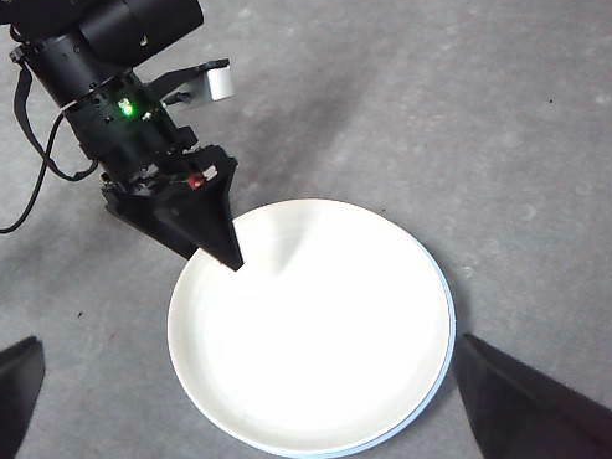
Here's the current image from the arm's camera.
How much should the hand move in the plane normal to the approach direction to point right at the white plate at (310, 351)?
1.8 in right, 6.7 in down

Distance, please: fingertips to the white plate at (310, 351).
12.0 in

